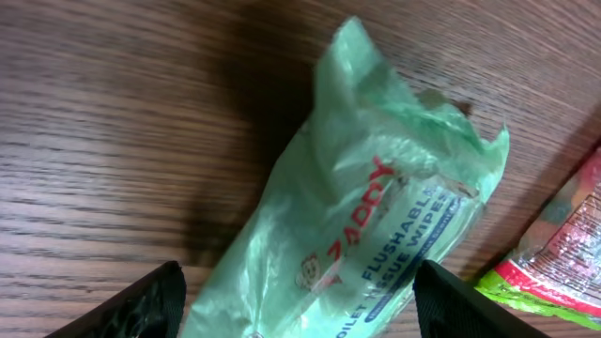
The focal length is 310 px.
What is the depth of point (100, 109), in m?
0.077
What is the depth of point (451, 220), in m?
0.090
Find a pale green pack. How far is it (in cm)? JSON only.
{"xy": [385, 178], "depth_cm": 8.2}
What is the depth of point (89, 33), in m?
0.069
